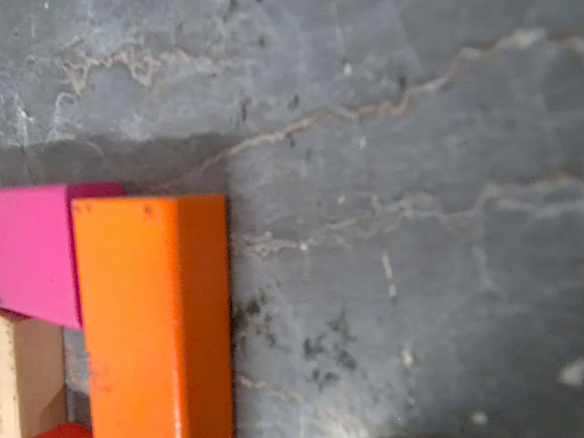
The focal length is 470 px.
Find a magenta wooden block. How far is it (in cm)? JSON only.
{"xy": [13, 224], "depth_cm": 11.0}
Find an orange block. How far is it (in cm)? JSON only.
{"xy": [153, 273], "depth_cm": 8.1}
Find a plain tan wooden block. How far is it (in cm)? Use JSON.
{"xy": [18, 343], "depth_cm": 12.5}
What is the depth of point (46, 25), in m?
0.12
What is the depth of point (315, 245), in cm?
7.7
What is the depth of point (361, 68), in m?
0.07
